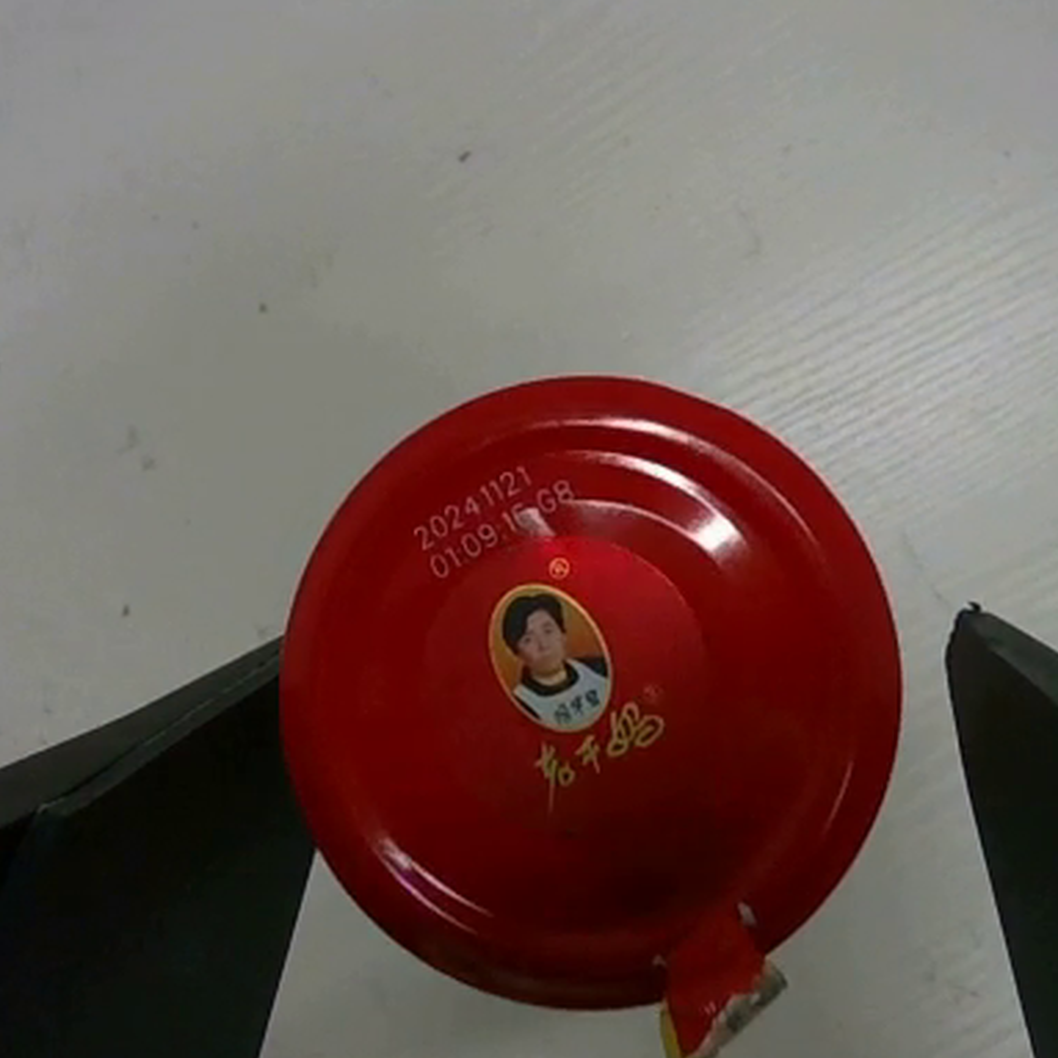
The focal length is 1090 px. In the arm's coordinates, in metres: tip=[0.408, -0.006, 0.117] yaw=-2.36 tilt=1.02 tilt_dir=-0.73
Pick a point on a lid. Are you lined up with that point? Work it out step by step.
Lid: at (625, 636)
Where the gripper would land if lowered straight down: (644, 647)
Error right in the picture: about 0.004 m
Error up in the picture: about 0.000 m
Picture right, in the arm's axes = (cos(yaw), sin(yaw)) = (cos(-2.36), sin(-2.36)) = (-0.710, -0.704)
Picture up, in the arm's axes = (-sin(yaw), cos(yaw)) = (0.704, -0.710)
Move = error right * picture right + error up * picture up = 0.004 * (-0.710, -0.704) + 0.000 * (0.704, -0.710) = (-0.003, -0.003) m
Target = tip + move = (0.408, -0.006) + (-0.003, -0.003) = (0.405, -0.009) m
Length of the move = sqrt((-0.003)^2 + (-0.003)^2) = 0.004 m
Lined up (within 0.02 m)? 0.004 < 0.02, so yes
